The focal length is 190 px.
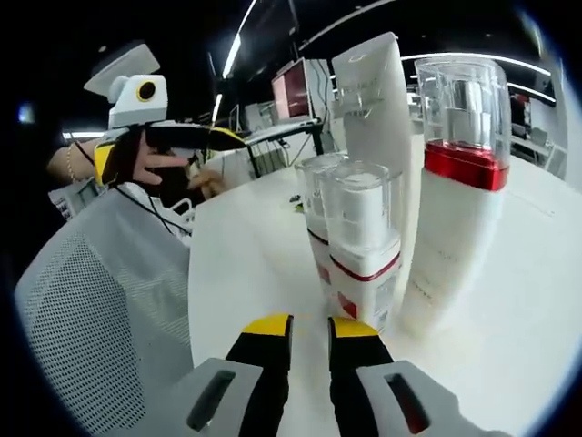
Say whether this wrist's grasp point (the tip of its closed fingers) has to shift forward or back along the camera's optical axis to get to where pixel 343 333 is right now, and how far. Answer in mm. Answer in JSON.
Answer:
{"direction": "back", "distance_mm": 40}

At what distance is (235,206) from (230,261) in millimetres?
207

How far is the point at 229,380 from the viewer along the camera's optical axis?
0.148ft

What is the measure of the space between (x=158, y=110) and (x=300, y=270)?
0.263m

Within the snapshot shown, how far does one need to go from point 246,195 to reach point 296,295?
35.3 cm

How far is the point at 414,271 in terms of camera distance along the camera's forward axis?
93 millimetres

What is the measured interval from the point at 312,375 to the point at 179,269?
24.9 centimetres

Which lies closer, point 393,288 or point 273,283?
point 393,288

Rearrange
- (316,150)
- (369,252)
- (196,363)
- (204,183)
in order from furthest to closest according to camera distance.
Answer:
(204,183) → (316,150) → (196,363) → (369,252)

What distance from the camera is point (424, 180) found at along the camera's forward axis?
0.068 metres

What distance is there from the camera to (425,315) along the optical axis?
0.297 ft

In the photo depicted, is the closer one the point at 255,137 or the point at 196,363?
the point at 196,363

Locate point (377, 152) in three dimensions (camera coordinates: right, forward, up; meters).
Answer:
(0.040, 0.091, 0.039)

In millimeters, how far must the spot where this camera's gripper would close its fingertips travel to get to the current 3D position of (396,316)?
68

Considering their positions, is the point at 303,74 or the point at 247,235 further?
the point at 303,74

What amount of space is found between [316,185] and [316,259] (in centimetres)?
5.2

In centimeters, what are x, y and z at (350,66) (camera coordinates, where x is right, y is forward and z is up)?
(2.8, 7.9, 9.2)

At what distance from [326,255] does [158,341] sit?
208 millimetres

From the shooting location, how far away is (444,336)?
0.098m

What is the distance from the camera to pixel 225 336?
14.4 cm

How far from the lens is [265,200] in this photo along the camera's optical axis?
40.1 centimetres

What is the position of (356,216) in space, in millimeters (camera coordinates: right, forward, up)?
(20, 70, 4)

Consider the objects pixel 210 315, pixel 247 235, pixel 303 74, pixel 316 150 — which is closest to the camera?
pixel 210 315

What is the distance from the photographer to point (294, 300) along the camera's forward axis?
0.554 feet

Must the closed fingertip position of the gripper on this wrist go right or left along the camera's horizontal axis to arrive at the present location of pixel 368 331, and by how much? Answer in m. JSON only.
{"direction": "right", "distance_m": 0.024}

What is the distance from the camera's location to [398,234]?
78mm

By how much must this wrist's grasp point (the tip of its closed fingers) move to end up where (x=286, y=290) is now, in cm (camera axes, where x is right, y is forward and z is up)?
(-2.7, 5.4, -0.9)
